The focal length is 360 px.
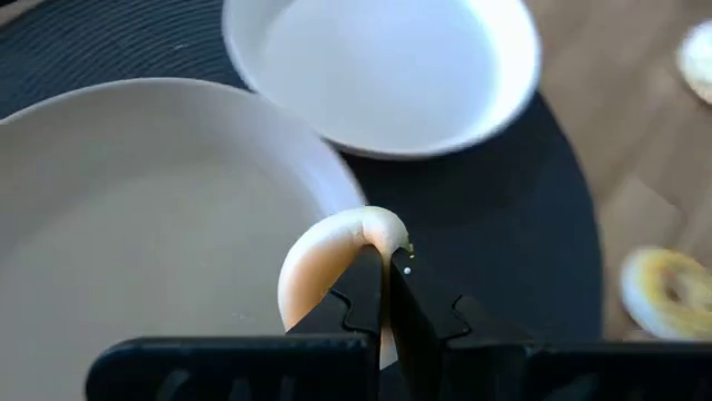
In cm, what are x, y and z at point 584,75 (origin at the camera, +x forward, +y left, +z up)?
(26.2, -16.6, 9.5)

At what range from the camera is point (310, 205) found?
18.4 centimetres

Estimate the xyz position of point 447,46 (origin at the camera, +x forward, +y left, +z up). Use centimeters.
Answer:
(25.1, -6.2, 11.0)

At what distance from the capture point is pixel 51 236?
0.537 feet

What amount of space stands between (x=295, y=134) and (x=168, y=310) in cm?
10.2

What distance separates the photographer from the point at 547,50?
26.7 cm

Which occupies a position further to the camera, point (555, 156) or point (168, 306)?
point (555, 156)

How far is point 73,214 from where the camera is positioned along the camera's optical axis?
0.554 ft

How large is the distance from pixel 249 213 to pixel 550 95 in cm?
21.7

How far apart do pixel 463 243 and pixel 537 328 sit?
0.057m

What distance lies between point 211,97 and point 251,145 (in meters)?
0.030

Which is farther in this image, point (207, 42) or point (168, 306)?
point (207, 42)

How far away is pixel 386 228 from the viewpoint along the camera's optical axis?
107 mm

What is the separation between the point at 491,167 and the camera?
0.219m

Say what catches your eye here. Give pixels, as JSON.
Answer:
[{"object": "small donut", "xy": [333, 267]}]

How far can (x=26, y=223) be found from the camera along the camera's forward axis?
160mm

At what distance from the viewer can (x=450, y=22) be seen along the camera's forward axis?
26.0 centimetres

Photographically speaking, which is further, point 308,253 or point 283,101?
point 283,101
